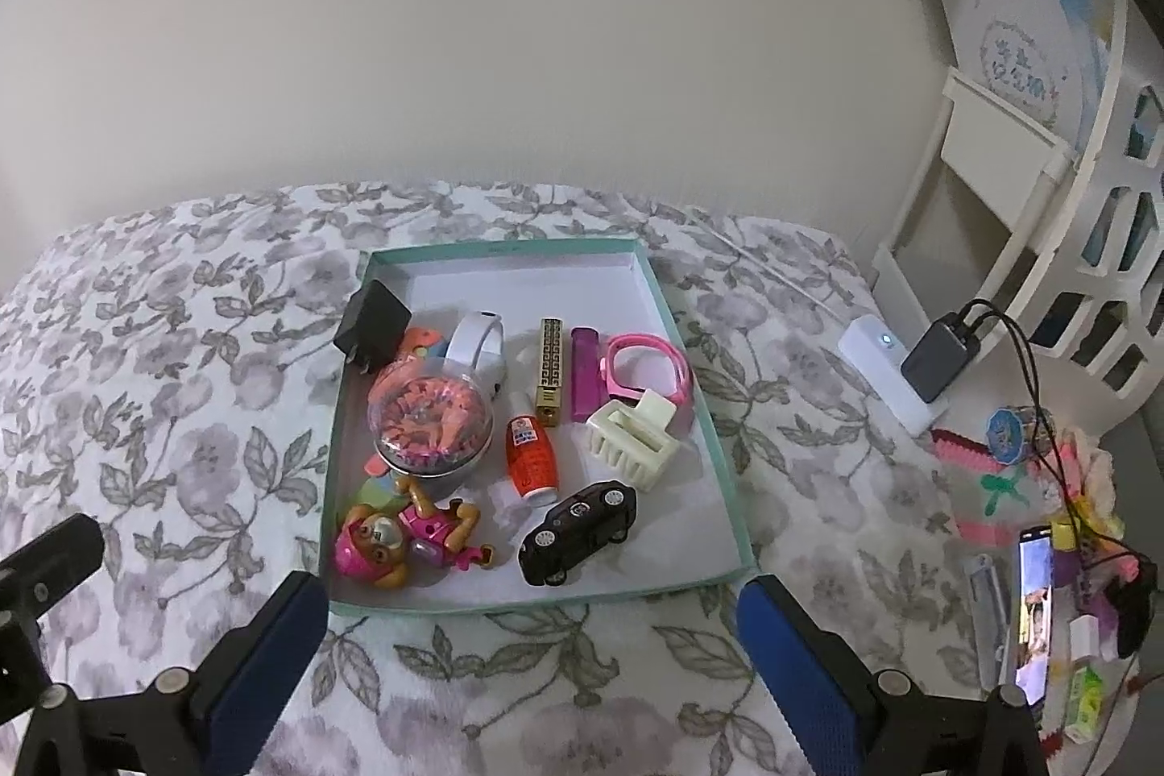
Prompt: Please give distance of the toy car at column 578, row 533 from the floral bed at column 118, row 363.
A: 44.8 centimeters B: 64.2 centimeters
Response: A

Prompt: How wide must the gripper open to fit around the toy car?
A: 0.8 centimeters B: 3.4 centimeters C: 1.7 centimeters
Response: B

Prompt: Need the toy car's length.
A: 4.0 centimeters B: 7.3 centimeters
Response: B

Prompt: Which one is deeper in the image, the floral bed or the toy car?
A: the floral bed B: the toy car
Response: A

